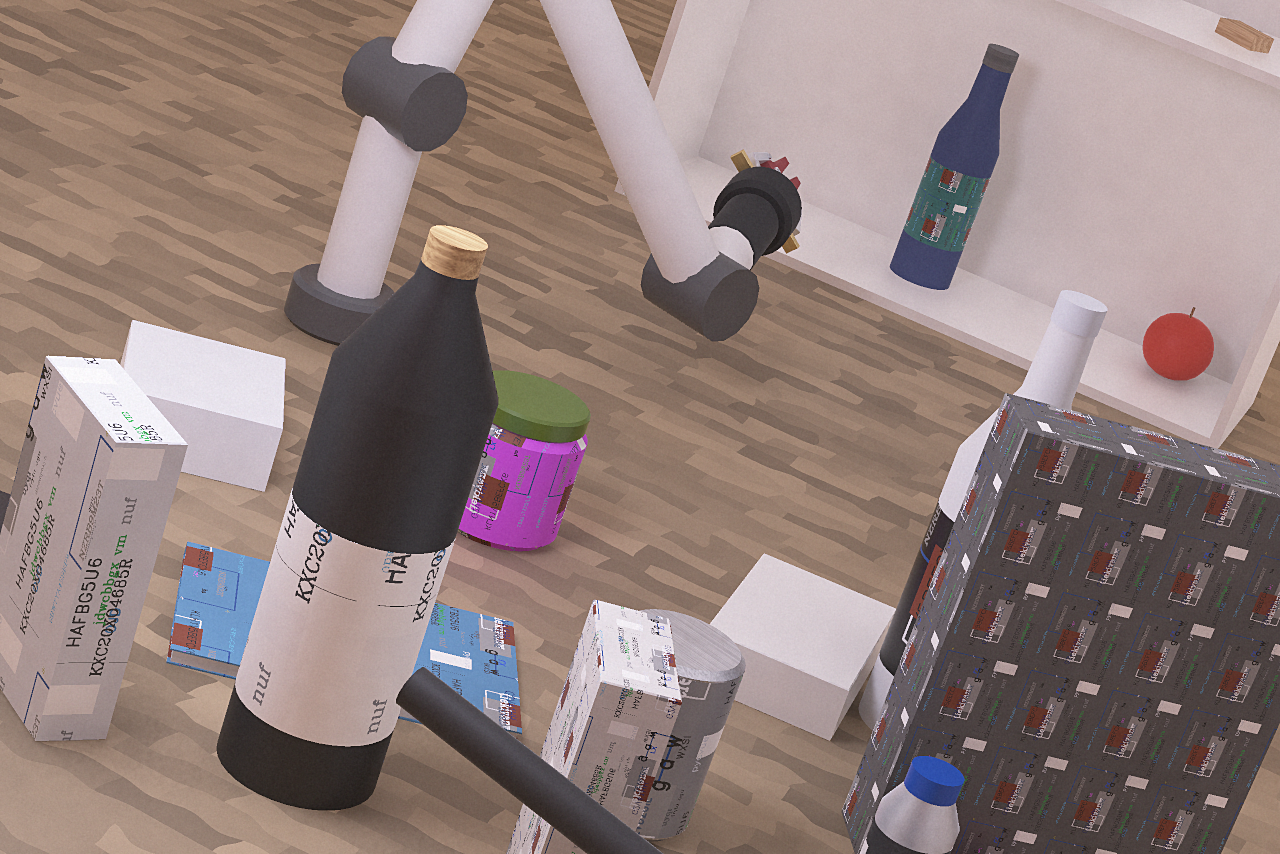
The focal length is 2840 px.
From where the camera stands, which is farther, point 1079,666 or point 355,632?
point 1079,666

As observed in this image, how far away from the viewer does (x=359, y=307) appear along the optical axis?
2087 mm

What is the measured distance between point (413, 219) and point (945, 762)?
1003 millimetres

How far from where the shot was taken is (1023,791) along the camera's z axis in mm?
1614

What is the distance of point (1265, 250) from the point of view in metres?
2.655

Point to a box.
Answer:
[802, 644]

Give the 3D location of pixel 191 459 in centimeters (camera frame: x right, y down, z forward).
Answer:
(-28.6, 2.1, 181.0)

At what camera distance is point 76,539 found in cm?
143.2

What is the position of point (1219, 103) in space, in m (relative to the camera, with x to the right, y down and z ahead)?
(0.538, -0.301, 2.639)

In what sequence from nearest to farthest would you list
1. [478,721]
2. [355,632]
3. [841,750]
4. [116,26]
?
[478,721] → [355,632] → [841,750] → [116,26]

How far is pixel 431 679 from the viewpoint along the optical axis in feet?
4.411

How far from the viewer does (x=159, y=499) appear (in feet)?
4.695

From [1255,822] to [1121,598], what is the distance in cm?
33.9

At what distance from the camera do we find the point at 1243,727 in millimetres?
1612

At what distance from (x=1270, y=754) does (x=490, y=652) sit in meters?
0.585

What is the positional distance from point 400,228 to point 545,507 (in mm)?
593

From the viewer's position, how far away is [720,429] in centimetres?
218.7

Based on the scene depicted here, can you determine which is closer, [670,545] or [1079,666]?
[1079,666]
